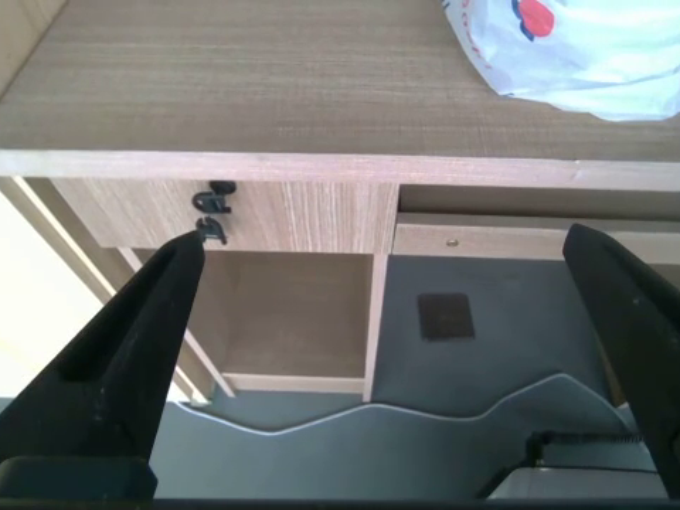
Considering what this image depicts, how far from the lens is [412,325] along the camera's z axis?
0.913m

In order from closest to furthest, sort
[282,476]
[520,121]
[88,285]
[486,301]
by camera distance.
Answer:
[520,121] → [88,285] → [282,476] → [486,301]

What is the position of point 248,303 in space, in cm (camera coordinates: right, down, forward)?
(-16.3, 8.8, 83.2)

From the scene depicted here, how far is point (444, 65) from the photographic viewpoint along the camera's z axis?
0.356 meters

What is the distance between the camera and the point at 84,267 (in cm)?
46.0

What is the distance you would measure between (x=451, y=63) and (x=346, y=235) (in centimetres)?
15.9

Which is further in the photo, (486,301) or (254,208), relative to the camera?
(486,301)

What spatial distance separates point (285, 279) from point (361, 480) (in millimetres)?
366

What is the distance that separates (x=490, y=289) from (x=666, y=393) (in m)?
0.902

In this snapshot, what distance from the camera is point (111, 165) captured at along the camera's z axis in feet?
1.068

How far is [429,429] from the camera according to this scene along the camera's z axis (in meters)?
0.799

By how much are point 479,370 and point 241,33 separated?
703 mm

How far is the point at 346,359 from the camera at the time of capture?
776 mm

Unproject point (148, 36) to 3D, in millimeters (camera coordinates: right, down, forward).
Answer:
(-157, -178, 381)

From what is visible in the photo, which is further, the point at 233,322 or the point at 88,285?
the point at 233,322

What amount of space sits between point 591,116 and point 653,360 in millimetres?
287

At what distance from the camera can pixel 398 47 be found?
14.55 inches

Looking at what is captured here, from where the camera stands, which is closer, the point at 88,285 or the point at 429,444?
the point at 88,285

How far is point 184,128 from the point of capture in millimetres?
325

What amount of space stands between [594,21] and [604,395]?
2.516ft

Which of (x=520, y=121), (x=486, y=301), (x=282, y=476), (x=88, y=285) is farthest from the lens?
(x=486, y=301)

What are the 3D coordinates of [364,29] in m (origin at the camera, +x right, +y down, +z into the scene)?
(0.020, -0.184, 0.383)

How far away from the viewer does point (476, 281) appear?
0.967 m
